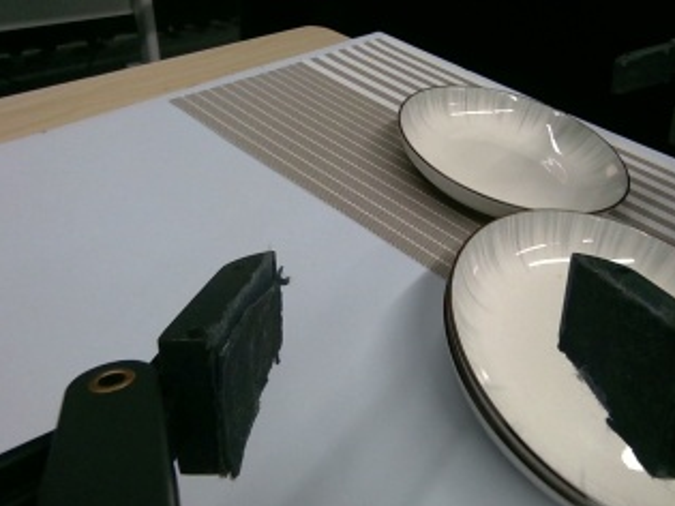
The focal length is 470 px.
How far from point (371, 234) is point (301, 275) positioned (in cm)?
5.8

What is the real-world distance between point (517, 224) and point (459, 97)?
0.618ft

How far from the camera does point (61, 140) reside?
32.4cm

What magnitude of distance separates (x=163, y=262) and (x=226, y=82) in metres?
0.219

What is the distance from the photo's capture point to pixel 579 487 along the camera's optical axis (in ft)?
0.507

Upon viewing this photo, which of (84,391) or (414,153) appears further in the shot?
(414,153)

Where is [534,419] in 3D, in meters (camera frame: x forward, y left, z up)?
(0.196, -0.087, -0.073)

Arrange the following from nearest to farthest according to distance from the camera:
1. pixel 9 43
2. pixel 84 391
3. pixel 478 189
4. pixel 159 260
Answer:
pixel 84 391
pixel 159 260
pixel 478 189
pixel 9 43

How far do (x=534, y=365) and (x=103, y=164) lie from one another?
285 millimetres

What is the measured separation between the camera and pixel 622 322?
0.255 feet

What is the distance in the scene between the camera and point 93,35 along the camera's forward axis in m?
1.863

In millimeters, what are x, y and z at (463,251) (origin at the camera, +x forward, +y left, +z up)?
(232, -65, 1)

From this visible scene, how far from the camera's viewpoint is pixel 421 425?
206 millimetres

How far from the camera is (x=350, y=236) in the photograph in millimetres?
291

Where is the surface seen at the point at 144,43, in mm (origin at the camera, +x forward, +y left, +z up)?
(1674, 661, 724)

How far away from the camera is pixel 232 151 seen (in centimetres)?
34.2

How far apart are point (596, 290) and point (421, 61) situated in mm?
489

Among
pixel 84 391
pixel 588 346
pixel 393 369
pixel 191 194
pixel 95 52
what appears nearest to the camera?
pixel 84 391

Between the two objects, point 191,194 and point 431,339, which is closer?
point 431,339

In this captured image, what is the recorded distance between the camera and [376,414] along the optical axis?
0.208 metres

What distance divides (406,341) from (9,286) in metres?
0.193

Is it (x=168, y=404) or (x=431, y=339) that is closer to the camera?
(x=168, y=404)

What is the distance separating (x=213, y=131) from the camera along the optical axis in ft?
1.169
